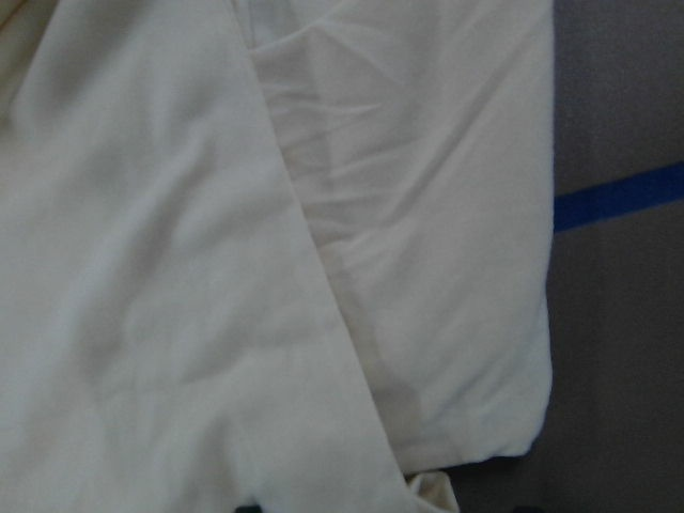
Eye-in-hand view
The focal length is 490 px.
<question>Of the surface at (601, 184) and the surface at (108, 247), which is a longer way from the camera?
A: the surface at (601, 184)
B: the surface at (108, 247)</question>
<answer>B</answer>
<question>What's the z-distance of the surface at (52, 19) from the camera?
A: 10.3 centimetres
B: 16.8 centimetres</question>
<answer>B</answer>
<question>Taking depth into account, what's the distance between the surface at (319, 370) and the surface at (302, 446)?
A: 1.1 centimetres
B: 2.3 centimetres</question>
<answer>B</answer>
<question>Determine whether the surface at (341, 228) is located at a distance greater than 8 centimetres from the camera.
A: Yes
B: No</question>
<answer>A</answer>
<question>please estimate depth for the surface at (302, 446)
A: 14.9 centimetres
B: 27.2 centimetres
C: 8.1 centimetres</question>
<answer>A</answer>
<question>Can you estimate how far the surface at (341, 228) is from the surface at (108, 247)?
A: 25.2 centimetres
B: 8.1 centimetres
C: 14.2 centimetres</question>
<answer>B</answer>
<question>Can you measure the surface at (52, 19) to the surface at (293, 108)?
A: 2.6 centimetres
B: 3.9 centimetres
C: 9.1 centimetres
D: 6.0 centimetres</question>
<answer>C</answer>
